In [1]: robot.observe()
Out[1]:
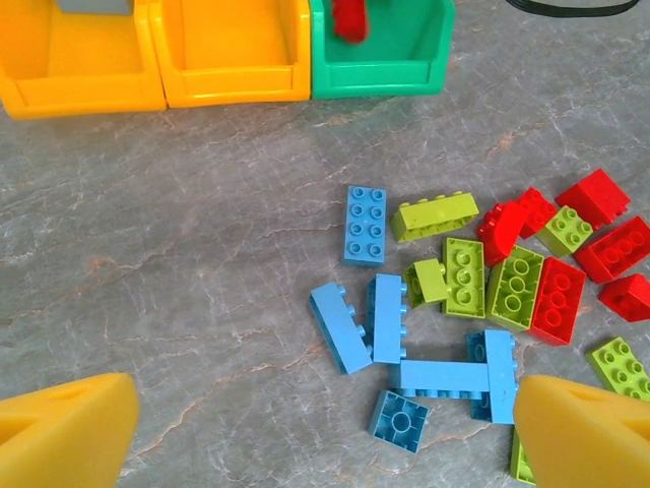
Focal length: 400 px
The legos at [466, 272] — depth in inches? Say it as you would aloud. Thirteen inches
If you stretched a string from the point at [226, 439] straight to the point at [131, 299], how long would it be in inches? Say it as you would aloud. Five inches
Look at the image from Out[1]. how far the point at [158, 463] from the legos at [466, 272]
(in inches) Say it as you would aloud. Eleven inches
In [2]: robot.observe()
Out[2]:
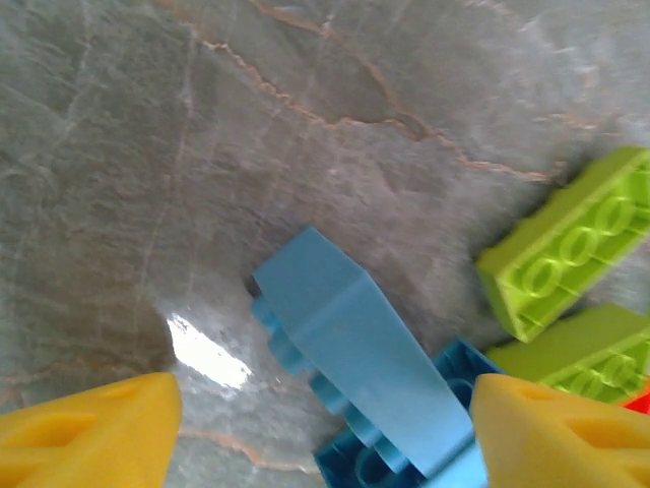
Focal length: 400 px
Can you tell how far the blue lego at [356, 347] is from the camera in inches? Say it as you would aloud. Three inches
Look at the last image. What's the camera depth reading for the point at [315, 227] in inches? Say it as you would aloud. Four inches
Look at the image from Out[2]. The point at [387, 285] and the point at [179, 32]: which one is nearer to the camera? The point at [179, 32]
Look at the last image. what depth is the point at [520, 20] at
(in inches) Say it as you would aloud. Four inches
